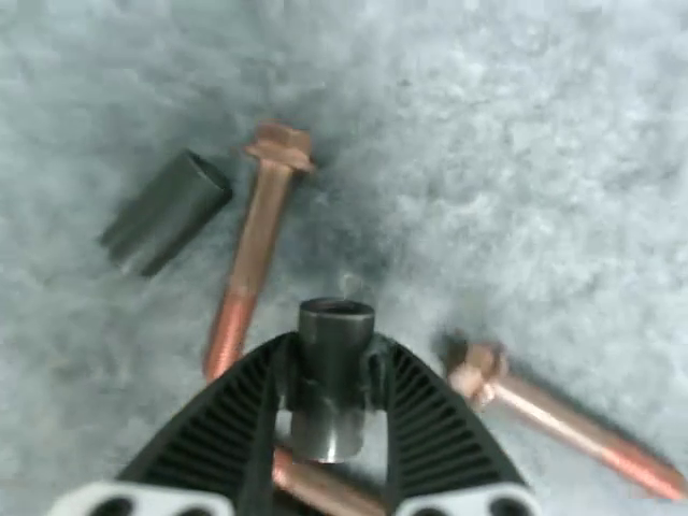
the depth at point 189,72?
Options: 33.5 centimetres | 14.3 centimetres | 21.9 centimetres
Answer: 14.3 centimetres
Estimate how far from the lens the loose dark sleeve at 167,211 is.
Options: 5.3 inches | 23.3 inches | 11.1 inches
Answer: 5.3 inches
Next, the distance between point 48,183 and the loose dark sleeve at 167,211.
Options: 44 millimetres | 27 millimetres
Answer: 44 millimetres
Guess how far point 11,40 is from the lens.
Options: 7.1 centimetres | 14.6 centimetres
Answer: 14.6 centimetres
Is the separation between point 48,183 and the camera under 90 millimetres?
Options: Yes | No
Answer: No
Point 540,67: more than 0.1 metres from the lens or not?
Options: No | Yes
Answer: Yes
